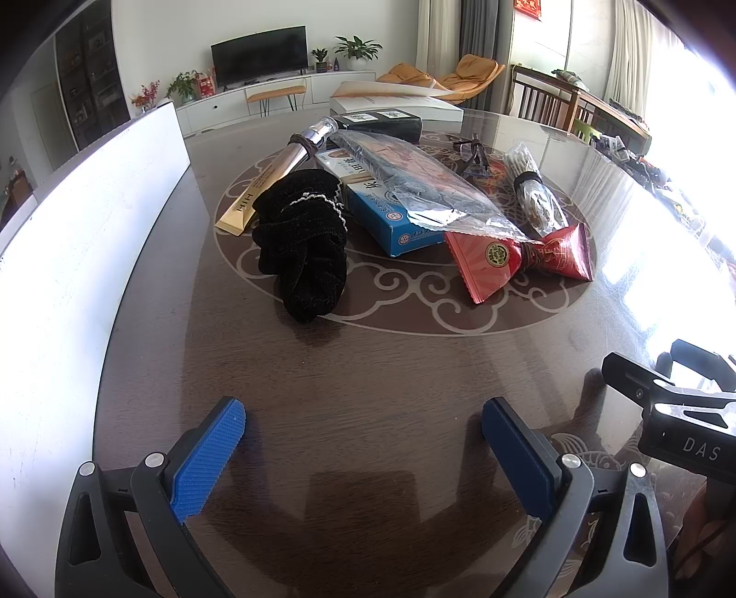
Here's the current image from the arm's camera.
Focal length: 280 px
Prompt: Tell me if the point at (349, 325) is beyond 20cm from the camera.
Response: Nope

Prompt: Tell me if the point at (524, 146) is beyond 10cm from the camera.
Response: Yep

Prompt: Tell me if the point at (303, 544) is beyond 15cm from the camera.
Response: Nope

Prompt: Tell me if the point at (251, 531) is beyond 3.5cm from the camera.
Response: Yep

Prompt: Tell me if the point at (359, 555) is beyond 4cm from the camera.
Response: Yep

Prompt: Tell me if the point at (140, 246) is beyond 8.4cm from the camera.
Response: Yep

